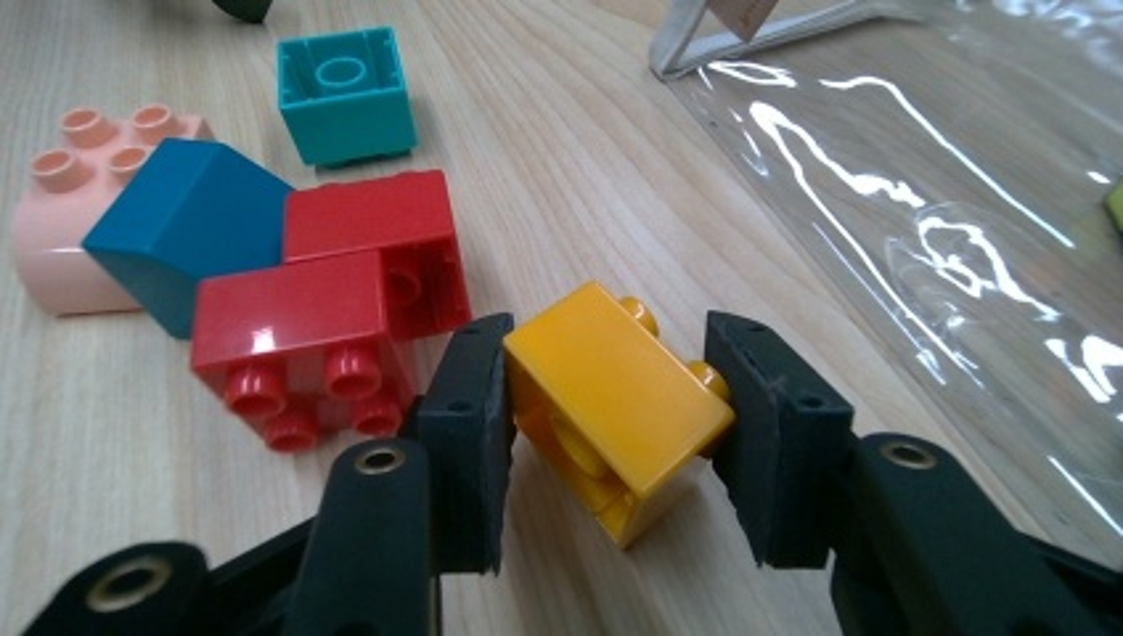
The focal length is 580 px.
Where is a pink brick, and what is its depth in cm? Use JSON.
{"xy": [67, 200], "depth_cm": 12.6}
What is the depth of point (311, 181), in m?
0.160
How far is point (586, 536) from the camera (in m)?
0.107
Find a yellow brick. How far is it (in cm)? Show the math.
Position in the image: (615, 398)
Edge pixels: (530, 321), (680, 471)
Size in the image = √((680 − 530)² + (471 − 321)²) = 212 px
Actual size ≈ 2.7 cm
Depth = focal length × actual size ÷ size in the image = 580 × 2.7 ÷ 212 = 7.4 cm
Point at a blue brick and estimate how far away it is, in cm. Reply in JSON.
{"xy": [186, 231], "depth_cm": 11.1}
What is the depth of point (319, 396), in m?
0.105
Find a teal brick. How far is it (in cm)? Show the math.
Position in the image: (345, 94)
Edge pixels: (279, 107), (407, 87)
Size in the image = √((407 − 279)² + (107 − 87)²) = 130 px
Actual size ≈ 3.2 cm
Depth = focal length × actual size ÷ size in the image = 580 × 3.2 ÷ 130 = 14.3 cm
